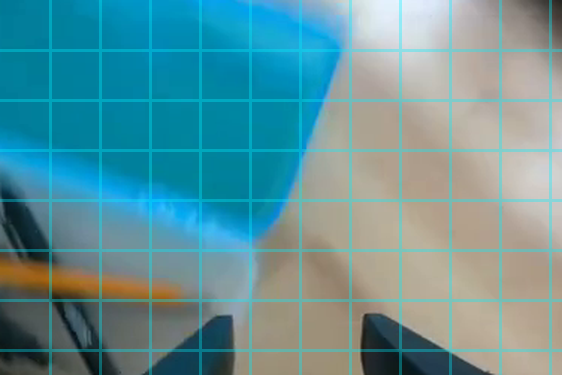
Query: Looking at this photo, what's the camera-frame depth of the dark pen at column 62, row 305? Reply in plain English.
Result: In camera coordinates, the dark pen at column 62, row 305 has a depth of 0.212 m.
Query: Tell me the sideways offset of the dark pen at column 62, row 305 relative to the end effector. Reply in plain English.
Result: Lining my fingers up with the dark pen at column 62, row 305 takes a sideways move of 0.098 m left.
